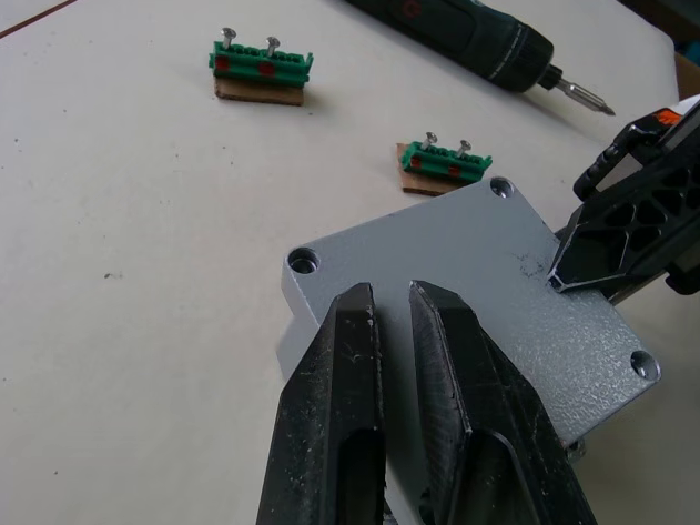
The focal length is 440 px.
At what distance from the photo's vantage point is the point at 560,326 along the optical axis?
0.12 meters

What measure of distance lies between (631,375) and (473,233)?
0.181ft

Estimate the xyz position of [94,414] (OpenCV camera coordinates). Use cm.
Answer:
(-7.6, 4.5, 12.9)

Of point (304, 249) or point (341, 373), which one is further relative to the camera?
point (304, 249)

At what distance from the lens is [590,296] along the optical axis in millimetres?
123

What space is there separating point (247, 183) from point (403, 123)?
10.4 centimetres

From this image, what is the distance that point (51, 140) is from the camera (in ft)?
0.55

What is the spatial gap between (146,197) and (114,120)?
0.04m

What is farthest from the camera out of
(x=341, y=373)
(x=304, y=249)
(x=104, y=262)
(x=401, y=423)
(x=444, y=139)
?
(x=444, y=139)

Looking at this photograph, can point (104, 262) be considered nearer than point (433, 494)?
No

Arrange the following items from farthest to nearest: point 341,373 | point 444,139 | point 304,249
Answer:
1. point 444,139
2. point 304,249
3. point 341,373

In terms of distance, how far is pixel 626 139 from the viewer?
16.2 centimetres

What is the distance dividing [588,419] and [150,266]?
14.4 centimetres

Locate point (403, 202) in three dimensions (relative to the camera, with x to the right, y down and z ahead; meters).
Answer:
(0.027, -0.030, 0.219)

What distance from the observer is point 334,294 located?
105 mm

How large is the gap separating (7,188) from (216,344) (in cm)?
9.2

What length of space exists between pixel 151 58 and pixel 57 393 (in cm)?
15.5

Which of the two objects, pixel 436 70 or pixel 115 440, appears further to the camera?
pixel 436 70

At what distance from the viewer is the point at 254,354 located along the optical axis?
15.5 cm

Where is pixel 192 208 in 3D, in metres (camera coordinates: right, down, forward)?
(-0.063, -0.022, 0.174)

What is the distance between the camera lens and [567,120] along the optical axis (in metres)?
0.32

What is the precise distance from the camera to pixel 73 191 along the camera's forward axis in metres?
0.16

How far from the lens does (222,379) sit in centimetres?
14.7
